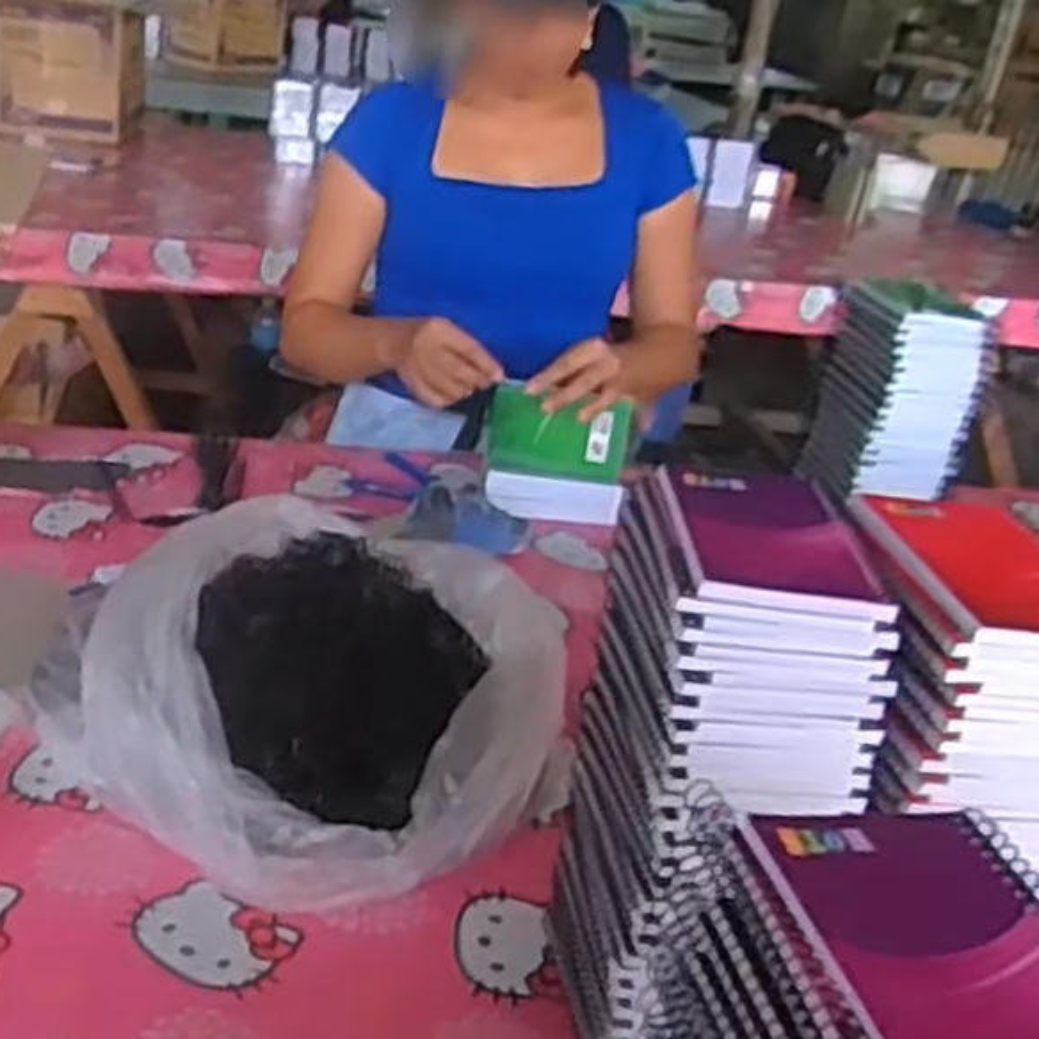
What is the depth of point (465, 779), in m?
0.79
